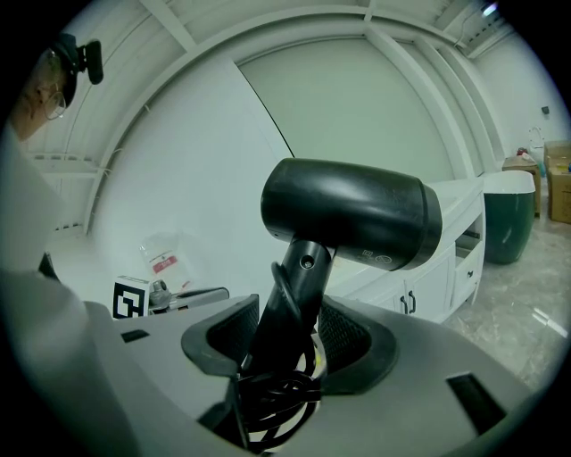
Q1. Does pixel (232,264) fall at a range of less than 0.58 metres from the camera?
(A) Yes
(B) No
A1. (B)

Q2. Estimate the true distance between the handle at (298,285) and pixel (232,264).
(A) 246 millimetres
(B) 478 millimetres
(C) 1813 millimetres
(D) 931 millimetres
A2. (D)

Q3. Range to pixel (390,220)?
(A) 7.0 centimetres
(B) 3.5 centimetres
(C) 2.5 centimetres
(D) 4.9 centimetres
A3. (A)

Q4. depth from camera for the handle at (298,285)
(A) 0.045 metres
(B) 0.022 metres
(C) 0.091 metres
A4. (C)

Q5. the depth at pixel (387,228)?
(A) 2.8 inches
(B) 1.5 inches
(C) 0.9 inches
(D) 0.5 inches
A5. (A)

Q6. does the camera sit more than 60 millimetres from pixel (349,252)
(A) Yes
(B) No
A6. (A)

